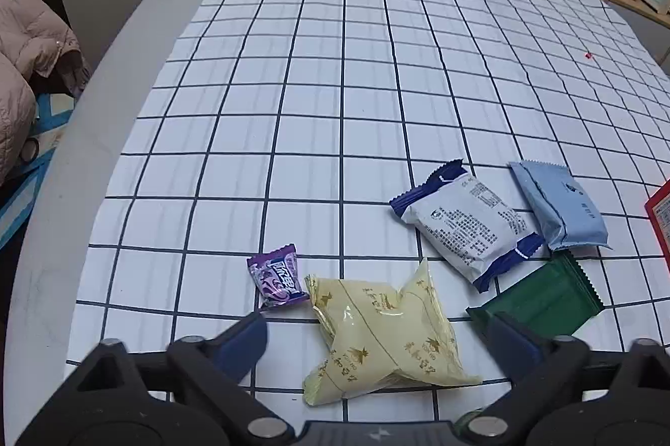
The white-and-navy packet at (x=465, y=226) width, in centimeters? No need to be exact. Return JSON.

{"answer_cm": 8}

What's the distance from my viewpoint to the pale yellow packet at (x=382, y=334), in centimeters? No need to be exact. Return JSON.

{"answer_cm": 16}

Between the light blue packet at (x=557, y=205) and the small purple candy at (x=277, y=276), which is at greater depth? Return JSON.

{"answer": "light blue packet"}

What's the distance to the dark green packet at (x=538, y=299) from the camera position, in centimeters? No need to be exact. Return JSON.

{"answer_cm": 21}

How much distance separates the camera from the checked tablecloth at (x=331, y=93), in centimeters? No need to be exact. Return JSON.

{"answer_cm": 29}

